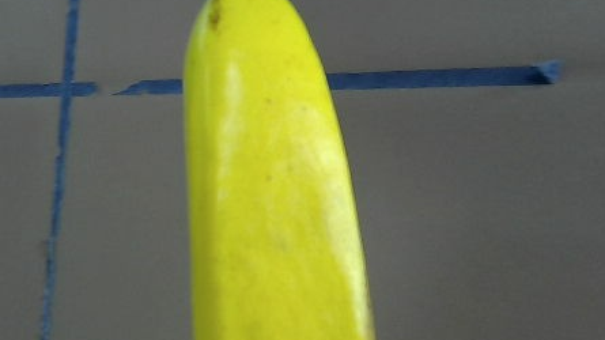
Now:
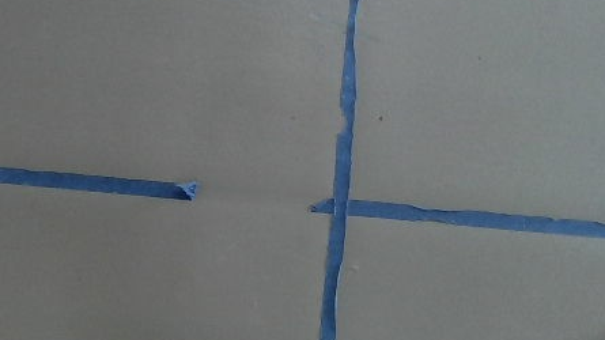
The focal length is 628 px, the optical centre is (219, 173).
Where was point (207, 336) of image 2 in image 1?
[586, 248]
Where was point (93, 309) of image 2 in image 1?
[434, 219]
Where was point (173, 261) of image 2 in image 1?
[531, 159]
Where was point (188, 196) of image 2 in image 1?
[546, 79]
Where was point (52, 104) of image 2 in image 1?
[372, 0]
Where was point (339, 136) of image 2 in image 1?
out of view
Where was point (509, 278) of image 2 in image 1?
out of view
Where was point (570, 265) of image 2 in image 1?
out of view
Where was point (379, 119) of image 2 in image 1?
out of view
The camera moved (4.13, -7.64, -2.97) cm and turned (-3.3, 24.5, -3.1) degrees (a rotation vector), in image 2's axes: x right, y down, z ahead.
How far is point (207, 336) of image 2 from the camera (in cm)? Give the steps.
In image 1: (586, 248)
Lens distortion: small
Corrected for the turn = (586, 248) rotated by (3.3, -24.5, 3.1) degrees = (279, 214)
Parallax in y = 214 - 336 = -122 px
Pixels from centre = 214 - 173 = 41 px
Depth = (focal length * move down - pixels from centre * move ahead) / parallax = (628 * (-7.64) - 41 * (-2.97)) / (-122) = (-4797.92 - (-121.77)) / (-122) = -4676.15 / (-122) = 38.3 cm
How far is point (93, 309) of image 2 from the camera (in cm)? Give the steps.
In image 1: (434, 219)
Lens distortion: small
Corrected for the turn = (434, 219) rotated by (3.3, -24.5, 3.1) degrees = (156, 185)
Parallax in y = 185 - 309 = -124 px
Pixels from centre = 185 - 173 = 12 px
Depth = (focal length * move down - pixels from centre * move ahead) / parallax = (628 * (-7.64) - 12 * (-2.97)) / (-124) = (-4797.92 - (-35.64)) / (-124) = -4762.28 / (-124) = 38.4 cm
